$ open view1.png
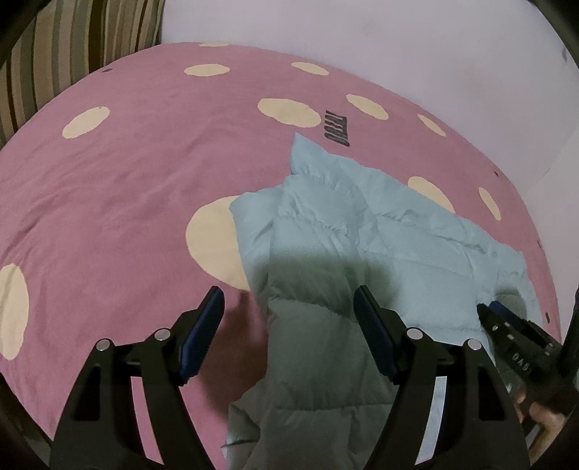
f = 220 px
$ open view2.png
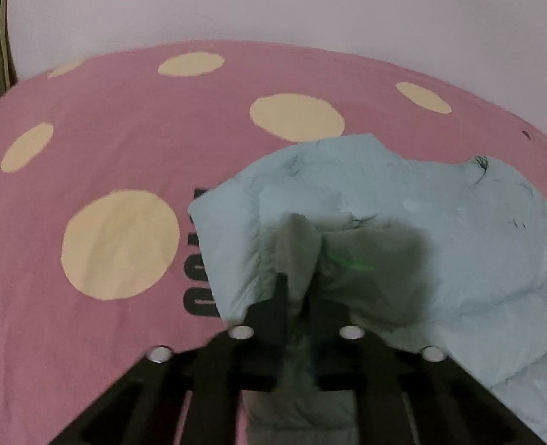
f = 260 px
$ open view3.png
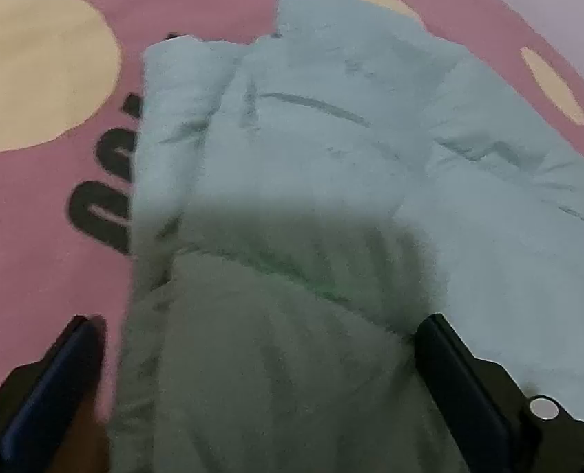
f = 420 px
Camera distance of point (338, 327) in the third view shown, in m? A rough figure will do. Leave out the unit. 0.12
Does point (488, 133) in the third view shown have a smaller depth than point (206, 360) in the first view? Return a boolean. false
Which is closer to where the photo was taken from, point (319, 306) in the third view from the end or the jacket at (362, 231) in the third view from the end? point (319, 306) in the third view from the end
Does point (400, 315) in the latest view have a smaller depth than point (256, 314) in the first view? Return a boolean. true
